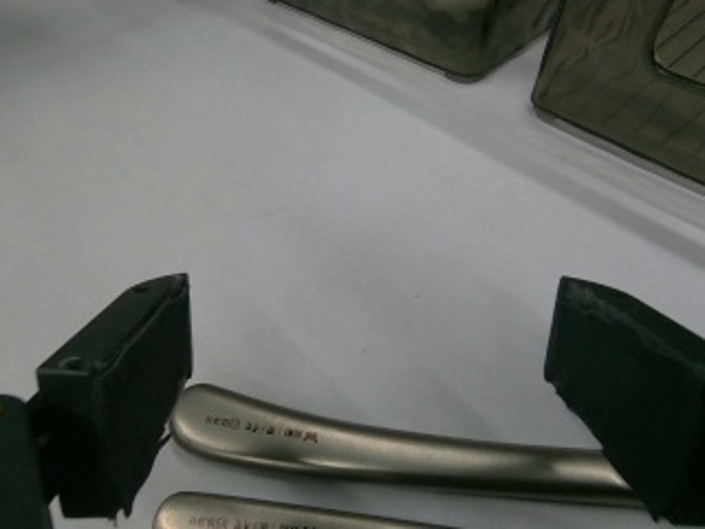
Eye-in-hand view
> Of the steel handle at pixel x=384, y=448 and the point at x=153, y=84, which sits deeper in the scene?
the point at x=153, y=84
> How much is the distance from the point at x=355, y=27 to the steel handle at pixel x=384, y=448 (centimetres)?
19.9 cm
> What's the distance to the point at x=355, y=27 from the camera position (centimetres)?
23.3 cm
> camera to the point at x=549, y=168 distance pls
In centimetres, please.
17.5 cm
> Let me check the distance from the point at x=272, y=82 to the point at x=45, y=91. In centimetres, please.
11.5 cm
